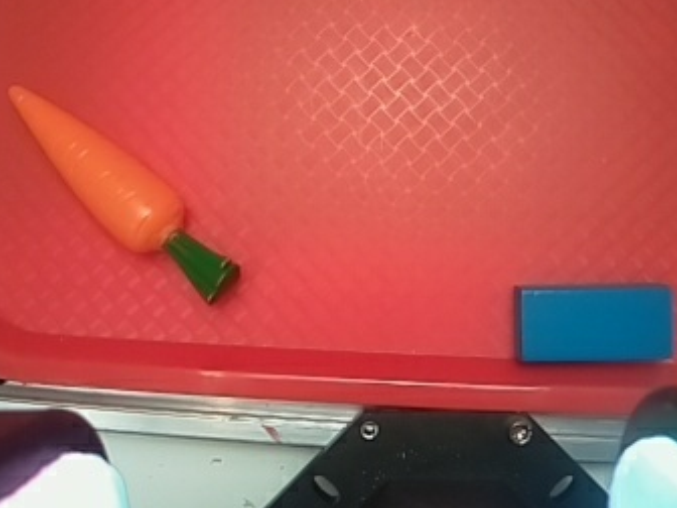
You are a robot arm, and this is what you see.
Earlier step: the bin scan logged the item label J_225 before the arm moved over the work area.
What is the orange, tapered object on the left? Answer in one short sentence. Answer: It is a toy carrot.
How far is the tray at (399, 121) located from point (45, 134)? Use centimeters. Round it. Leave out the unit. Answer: 15
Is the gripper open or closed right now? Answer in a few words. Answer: It is open.
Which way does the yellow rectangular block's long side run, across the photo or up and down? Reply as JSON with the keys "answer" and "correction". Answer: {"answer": "across the photo", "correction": "the rectangular block is blue, not yellow"}
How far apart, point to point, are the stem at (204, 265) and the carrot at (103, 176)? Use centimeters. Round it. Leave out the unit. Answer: 6
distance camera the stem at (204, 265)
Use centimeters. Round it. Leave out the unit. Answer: 27
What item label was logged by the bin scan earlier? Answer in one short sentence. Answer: The bin scan logged the item label J_225.
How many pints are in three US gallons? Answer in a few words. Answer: 24 US pints.
